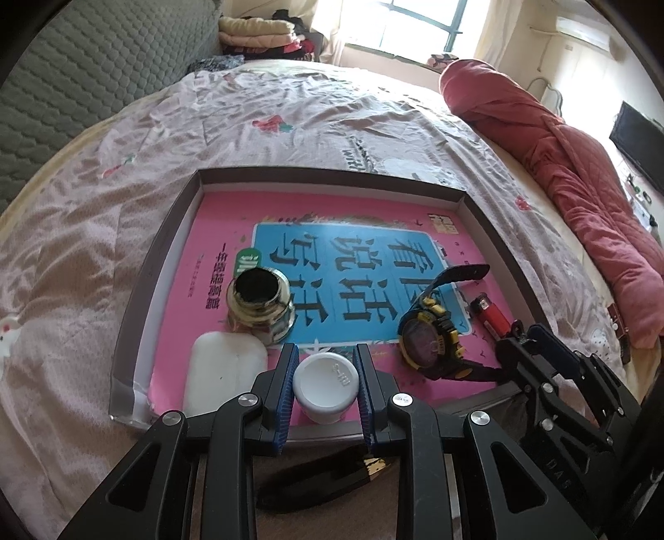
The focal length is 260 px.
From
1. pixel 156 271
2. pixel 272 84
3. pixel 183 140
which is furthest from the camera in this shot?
pixel 272 84

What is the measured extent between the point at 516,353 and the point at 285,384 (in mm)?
137

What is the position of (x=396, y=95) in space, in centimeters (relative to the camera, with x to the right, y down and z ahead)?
(24.4, -66.8, 70.0)

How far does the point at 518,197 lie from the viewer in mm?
370

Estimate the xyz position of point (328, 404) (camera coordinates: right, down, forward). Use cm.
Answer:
(0.0, 4.6, 9.2)

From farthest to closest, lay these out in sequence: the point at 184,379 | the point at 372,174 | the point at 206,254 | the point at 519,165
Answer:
1. the point at 519,165
2. the point at 372,174
3. the point at 206,254
4. the point at 184,379

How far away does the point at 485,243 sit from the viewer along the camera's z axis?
23.3 centimetres

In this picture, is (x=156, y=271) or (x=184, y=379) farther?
(x=156, y=271)

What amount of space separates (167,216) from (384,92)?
86.2 cm

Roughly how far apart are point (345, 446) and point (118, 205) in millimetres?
299

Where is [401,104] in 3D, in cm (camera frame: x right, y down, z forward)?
(20.3, -49.4, 55.8)

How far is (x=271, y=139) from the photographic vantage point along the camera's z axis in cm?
33.2

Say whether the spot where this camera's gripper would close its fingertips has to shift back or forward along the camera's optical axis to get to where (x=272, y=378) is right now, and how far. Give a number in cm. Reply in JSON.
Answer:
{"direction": "back", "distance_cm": 4.1}

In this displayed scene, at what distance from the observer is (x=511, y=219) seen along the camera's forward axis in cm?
30.6

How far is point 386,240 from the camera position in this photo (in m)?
0.22

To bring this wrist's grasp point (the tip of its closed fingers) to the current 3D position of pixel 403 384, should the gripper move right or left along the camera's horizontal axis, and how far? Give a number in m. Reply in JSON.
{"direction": "right", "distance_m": 0.047}

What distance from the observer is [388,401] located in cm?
7.5

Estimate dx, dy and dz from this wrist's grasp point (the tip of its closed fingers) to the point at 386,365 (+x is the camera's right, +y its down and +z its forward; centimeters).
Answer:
(3.7, 1.6, 2.0)

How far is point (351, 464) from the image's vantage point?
110 millimetres

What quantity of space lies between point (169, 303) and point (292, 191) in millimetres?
158

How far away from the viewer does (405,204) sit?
0.866 ft

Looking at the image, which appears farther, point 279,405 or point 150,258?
point 150,258

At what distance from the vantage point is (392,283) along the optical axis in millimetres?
193

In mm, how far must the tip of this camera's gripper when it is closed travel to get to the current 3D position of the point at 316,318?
37

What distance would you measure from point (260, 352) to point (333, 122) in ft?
1.41

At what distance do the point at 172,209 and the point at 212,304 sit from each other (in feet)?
0.28

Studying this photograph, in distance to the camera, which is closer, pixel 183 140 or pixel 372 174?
pixel 372 174
